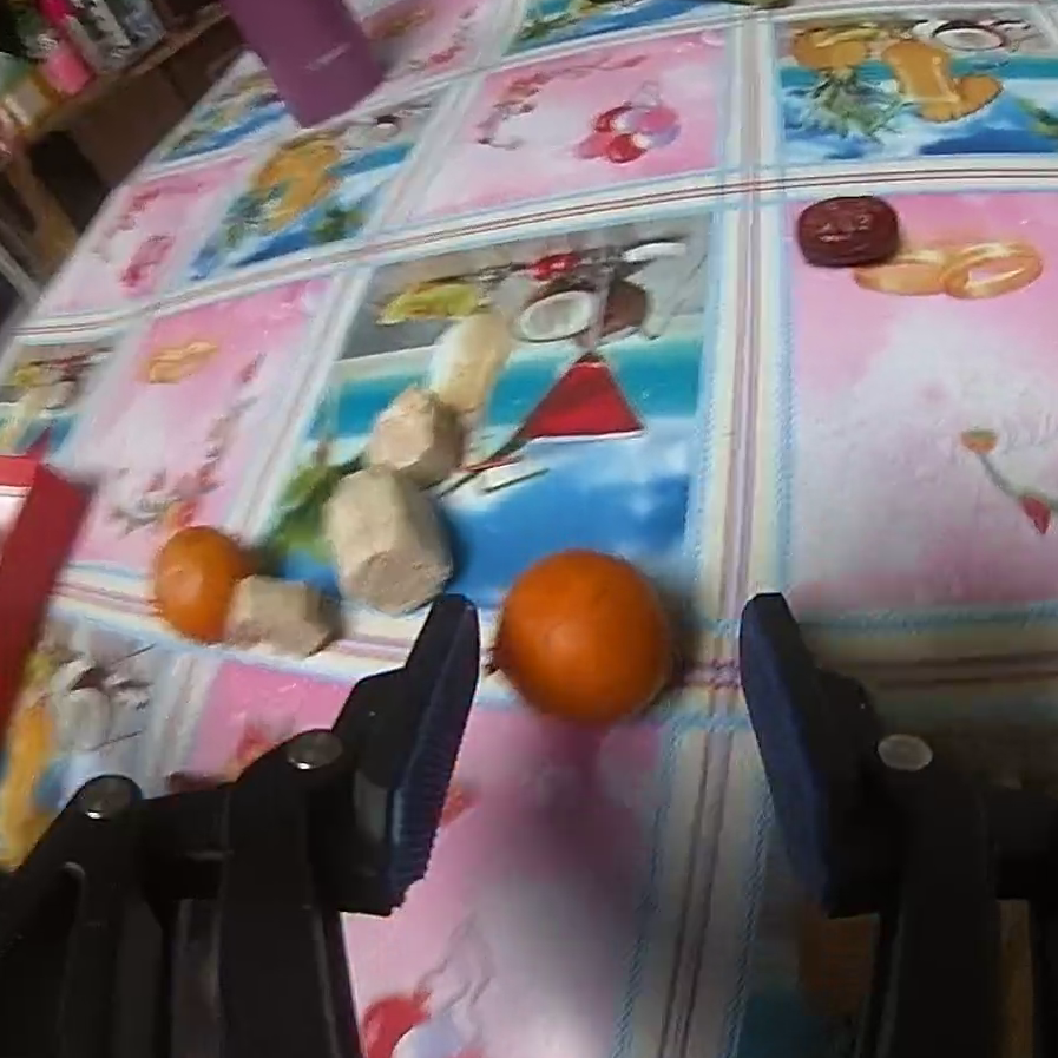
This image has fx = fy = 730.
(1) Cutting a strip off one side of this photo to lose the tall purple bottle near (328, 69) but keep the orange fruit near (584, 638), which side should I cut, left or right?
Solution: left
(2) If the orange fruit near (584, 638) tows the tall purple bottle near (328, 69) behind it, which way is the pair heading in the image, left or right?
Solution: right
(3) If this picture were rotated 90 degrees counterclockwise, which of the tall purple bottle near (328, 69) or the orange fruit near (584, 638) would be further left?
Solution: the tall purple bottle
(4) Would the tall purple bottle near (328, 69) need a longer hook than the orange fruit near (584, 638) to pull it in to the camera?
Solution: yes
